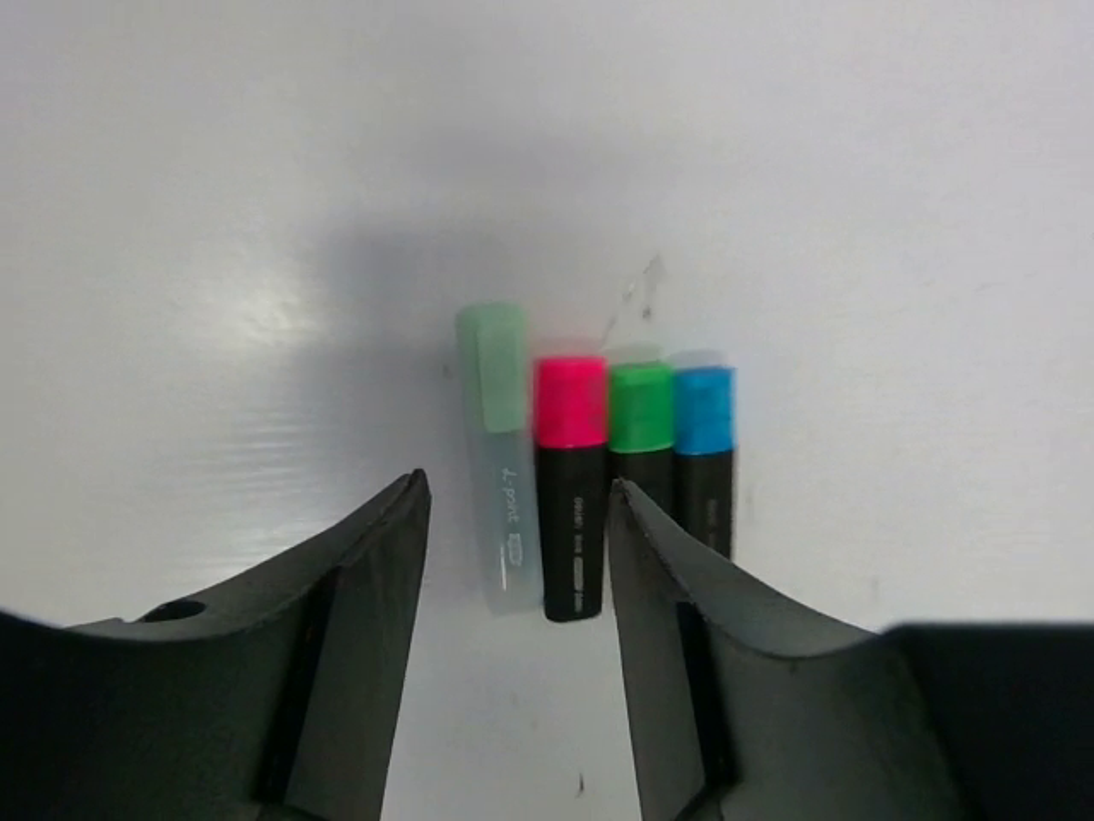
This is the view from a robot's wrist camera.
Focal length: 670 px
The width across the green cap located at [640, 389] works out to 1.0 in.
The distance between the lens and the pen located at [571, 383] is 9.6 in.
